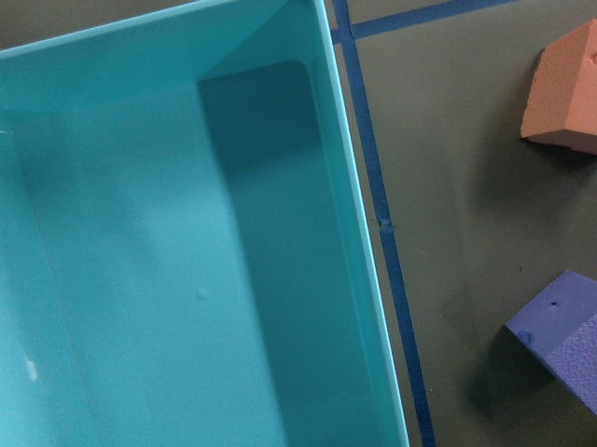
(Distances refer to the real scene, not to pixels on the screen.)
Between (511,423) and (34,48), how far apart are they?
392 millimetres

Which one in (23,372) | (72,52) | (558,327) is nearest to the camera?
(72,52)

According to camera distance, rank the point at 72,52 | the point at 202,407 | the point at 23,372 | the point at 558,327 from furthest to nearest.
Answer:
the point at 202,407 → the point at 23,372 → the point at 558,327 → the point at 72,52

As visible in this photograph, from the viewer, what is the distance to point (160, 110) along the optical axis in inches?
12.19

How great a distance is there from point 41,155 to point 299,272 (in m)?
0.208

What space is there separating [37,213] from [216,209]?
0.136 meters

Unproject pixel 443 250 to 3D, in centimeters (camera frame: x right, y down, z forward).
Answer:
(10.5, 1.7, 31.5)

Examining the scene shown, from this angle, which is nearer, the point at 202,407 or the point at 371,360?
the point at 371,360

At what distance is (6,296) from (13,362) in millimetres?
45

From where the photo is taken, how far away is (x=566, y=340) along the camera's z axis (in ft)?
0.862

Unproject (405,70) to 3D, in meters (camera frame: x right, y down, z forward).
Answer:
(0.073, -0.108, 0.300)

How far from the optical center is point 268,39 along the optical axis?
25.7 centimetres

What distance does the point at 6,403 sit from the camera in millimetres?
282

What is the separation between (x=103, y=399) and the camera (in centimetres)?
34.1

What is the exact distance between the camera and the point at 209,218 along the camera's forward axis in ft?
1.044

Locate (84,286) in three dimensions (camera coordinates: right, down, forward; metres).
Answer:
(-0.163, 0.046, 0.330)

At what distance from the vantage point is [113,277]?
1.075 feet

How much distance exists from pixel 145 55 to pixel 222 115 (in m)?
0.074

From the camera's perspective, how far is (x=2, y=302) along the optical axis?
29.0 cm

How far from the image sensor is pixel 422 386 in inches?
12.96

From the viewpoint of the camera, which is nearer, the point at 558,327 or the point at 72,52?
the point at 72,52

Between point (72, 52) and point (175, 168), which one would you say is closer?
point (72, 52)

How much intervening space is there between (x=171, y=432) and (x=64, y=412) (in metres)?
0.081
